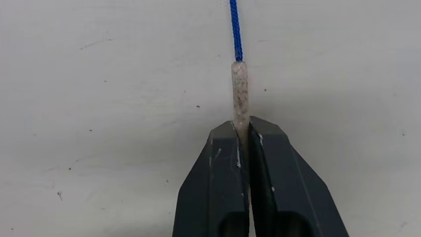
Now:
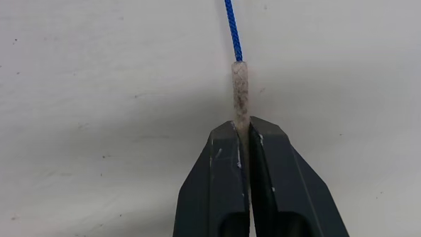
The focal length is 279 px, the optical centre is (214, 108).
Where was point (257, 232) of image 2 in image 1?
on the gripper
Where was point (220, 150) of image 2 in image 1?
on the gripper
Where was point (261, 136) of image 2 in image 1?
on the gripper
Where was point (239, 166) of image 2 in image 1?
on the gripper
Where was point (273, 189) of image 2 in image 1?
on the gripper
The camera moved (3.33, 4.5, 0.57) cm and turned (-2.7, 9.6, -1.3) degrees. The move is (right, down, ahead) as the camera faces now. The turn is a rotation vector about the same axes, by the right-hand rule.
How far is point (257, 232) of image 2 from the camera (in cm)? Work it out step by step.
In image 1: it moves with the camera, so can't triangulate
Depth by eye ≈ 7.9 cm
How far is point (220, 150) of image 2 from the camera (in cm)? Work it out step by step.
In image 1: it moves with the camera, so can't triangulate
Depth by eye ≈ 7.5 cm
